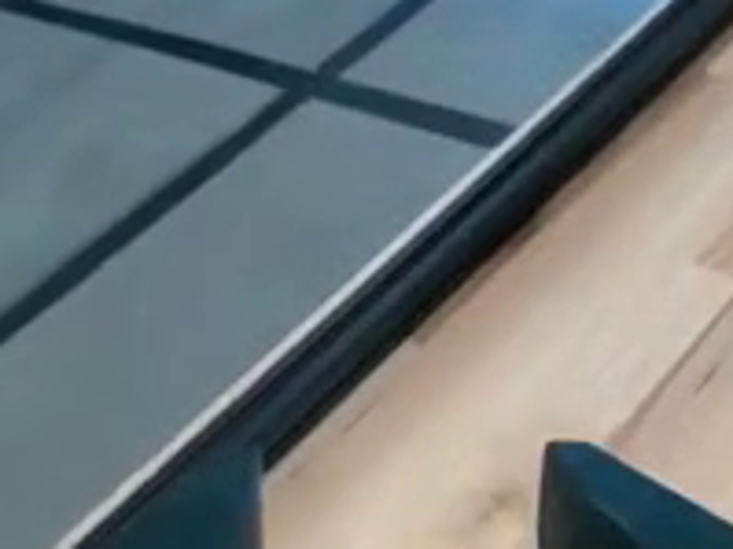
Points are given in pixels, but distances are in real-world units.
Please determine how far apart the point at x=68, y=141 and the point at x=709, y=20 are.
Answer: 6.7 feet.
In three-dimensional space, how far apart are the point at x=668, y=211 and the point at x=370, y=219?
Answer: 4.9 feet.
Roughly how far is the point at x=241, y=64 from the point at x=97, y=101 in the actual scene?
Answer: 1.1 feet.
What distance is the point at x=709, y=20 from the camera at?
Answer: 1.9 feet.
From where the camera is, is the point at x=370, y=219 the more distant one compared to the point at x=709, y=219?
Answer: Yes.
